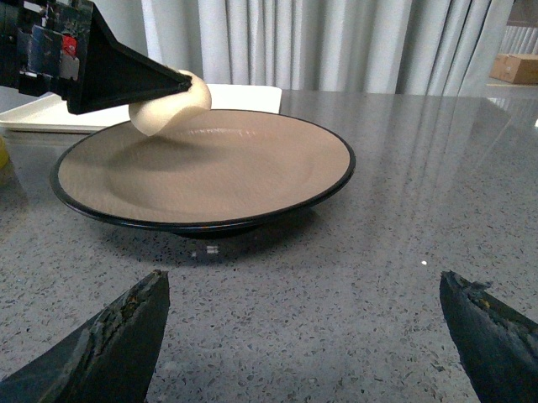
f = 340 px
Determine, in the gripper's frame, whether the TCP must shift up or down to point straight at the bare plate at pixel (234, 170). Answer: down
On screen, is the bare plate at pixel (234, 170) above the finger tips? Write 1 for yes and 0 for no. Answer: 1
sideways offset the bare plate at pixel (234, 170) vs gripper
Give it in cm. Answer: left 4.0
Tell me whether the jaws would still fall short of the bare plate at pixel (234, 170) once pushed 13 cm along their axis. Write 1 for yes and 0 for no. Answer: 1
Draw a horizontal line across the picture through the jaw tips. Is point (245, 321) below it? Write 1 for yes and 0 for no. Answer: 1
